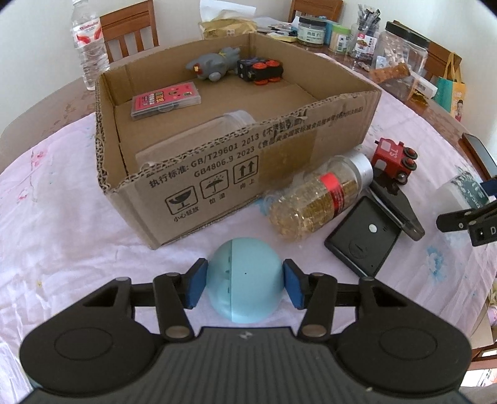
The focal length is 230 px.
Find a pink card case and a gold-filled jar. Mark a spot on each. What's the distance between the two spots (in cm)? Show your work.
Pink card case: at (166, 99), depth ≈ 24.8 cm
Gold-filled jar: at (320, 199), depth ≈ 15.1 cm
Difference across the image ≈ 19.4 cm
Depth difference = 24.8 - 15.1 = 9.7 cm
Straight-line distance = sqrt(difference across the image^2 + depth difference^2) = sqrt(19.4^2 + 9.7^2) = 21.7 cm
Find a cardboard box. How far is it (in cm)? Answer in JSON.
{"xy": [248, 174], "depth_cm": 16.1}
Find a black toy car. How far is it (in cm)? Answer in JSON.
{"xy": [261, 70], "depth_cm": 26.9}
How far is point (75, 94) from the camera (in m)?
0.351
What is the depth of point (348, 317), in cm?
14.1
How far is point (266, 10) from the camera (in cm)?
107.2
